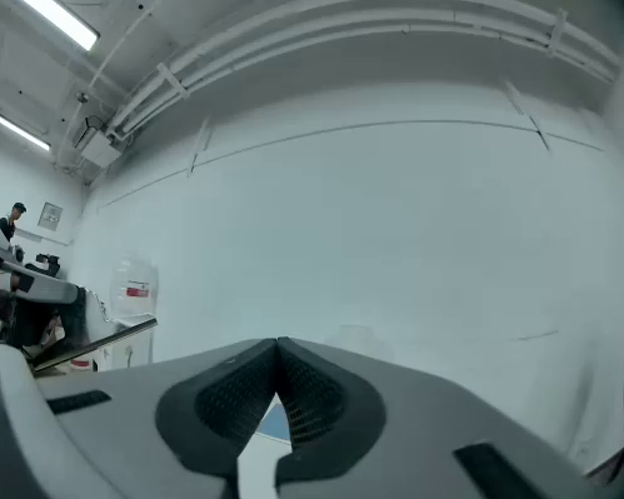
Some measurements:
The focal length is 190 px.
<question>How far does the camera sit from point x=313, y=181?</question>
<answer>about 39.9in</answer>
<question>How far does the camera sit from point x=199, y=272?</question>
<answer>about 41.1in</answer>
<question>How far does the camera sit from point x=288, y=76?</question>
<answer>about 57.5in</answer>
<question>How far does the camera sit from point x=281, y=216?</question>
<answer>about 39.4in</answer>
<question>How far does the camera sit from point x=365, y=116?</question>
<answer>about 41.8in</answer>
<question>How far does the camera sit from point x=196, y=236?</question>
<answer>about 44.6in</answer>
